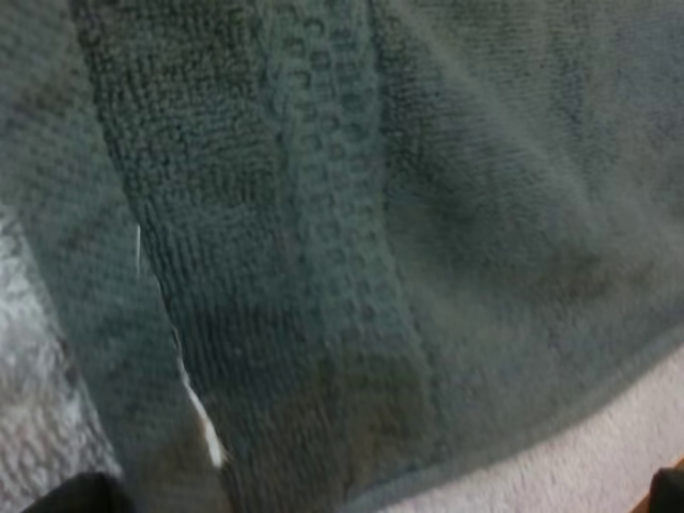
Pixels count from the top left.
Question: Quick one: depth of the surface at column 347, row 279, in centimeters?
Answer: 11.1cm.

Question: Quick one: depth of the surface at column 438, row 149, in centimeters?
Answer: 12.2cm.

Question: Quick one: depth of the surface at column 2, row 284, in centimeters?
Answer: 8.5cm.

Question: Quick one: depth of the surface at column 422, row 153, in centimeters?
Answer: 12.0cm.

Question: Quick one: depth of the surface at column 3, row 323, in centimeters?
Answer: 8.5cm.

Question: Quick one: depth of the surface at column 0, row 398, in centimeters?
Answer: 8.6cm.

